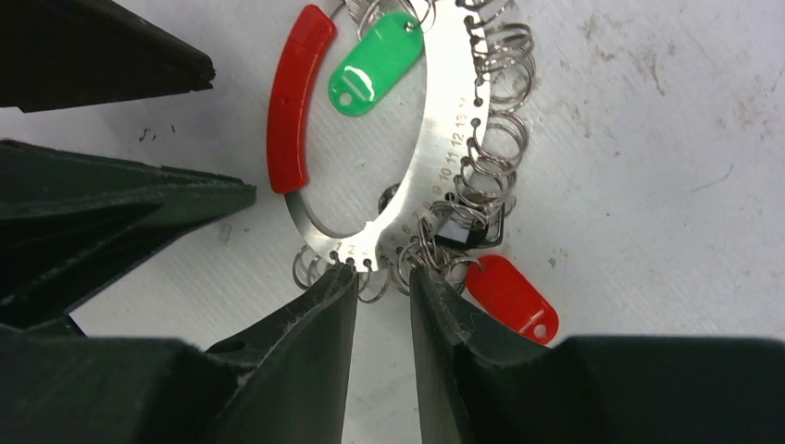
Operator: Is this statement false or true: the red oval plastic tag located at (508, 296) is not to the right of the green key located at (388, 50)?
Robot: False
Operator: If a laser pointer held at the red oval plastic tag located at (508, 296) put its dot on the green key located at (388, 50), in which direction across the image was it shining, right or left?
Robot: Left
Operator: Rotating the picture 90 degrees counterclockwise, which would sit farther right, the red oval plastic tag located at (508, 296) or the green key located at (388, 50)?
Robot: The red oval plastic tag
